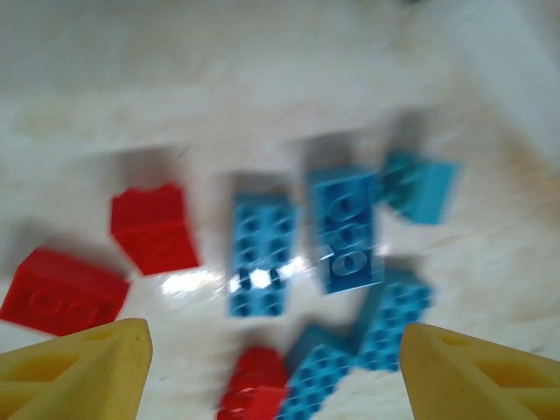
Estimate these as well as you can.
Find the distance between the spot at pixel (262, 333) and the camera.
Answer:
21.5 centimetres
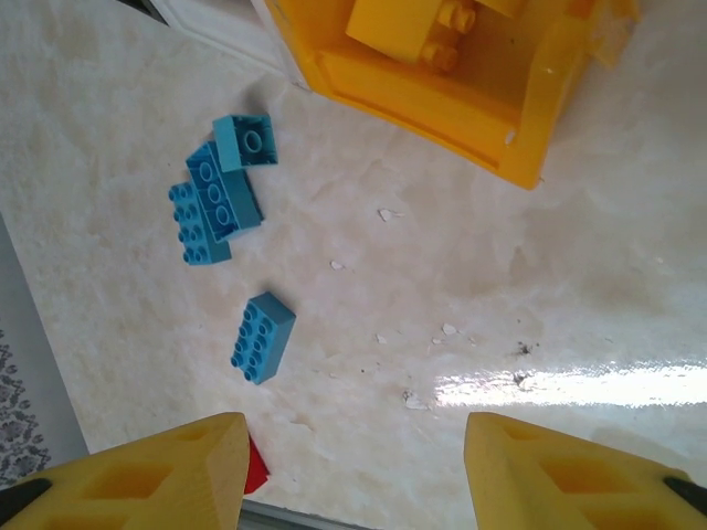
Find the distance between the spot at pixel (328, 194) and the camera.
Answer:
26.7 centimetres
